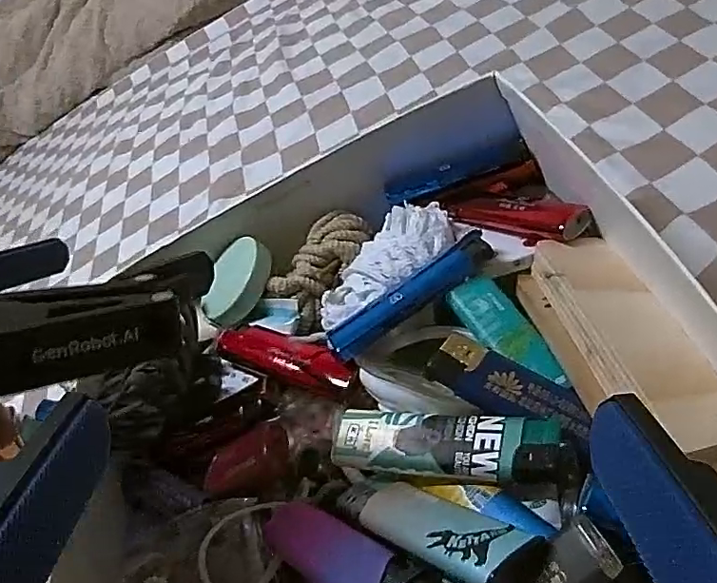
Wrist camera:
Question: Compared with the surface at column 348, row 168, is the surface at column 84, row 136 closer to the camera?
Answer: no

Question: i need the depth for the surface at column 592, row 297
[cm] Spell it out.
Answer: twenty-one centimetres

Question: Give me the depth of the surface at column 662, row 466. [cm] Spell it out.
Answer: eight centimetres

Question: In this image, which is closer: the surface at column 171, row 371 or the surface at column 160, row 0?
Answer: the surface at column 171, row 371

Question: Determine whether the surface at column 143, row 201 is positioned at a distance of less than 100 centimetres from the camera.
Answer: yes

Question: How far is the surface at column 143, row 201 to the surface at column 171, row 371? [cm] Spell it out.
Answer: forty-one centimetres

